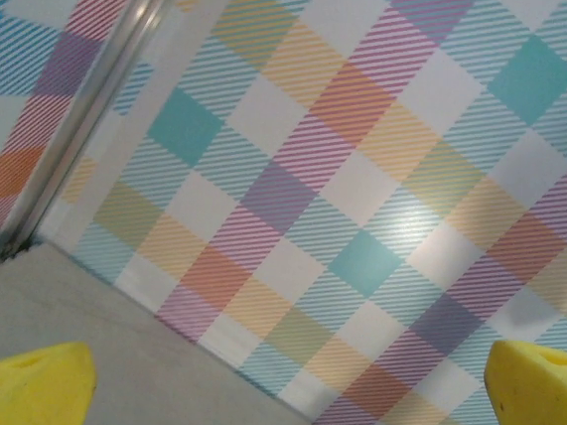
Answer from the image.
Which is at a greater distance from the camera, point 510,331 or point 128,371? Point 510,331
Find the depth of point 233,2. [cm] No need to be exact. 52cm
In this picture, how far from the camera is point 227,168 (cm)? No need to be exact. 59cm
does point 95,45 sit closer to the lens than point 394,205 does
Return a boolean. True
From point 510,331, how far is point 128,371 (cm)? No need to be exact. 60cm
Depth estimate for point 183,383, please. [cm] No need to be exact. 59cm
Measure the straight-line distance from point 394,205 to point 227,168. [cm] No need to be exact. 26cm
